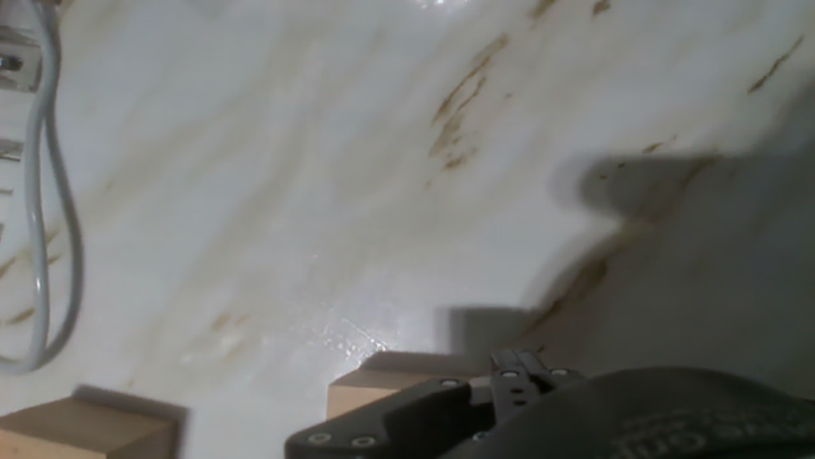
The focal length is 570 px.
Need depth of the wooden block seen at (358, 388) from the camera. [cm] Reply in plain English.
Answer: Relative to the camera, the wooden block seen at (358, 388) sits at a depth of 22.6 cm.
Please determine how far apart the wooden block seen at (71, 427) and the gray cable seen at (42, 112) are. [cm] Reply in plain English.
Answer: The wooden block seen at (71, 427) and the gray cable seen at (42, 112) sit about 16.7 cm from each other.
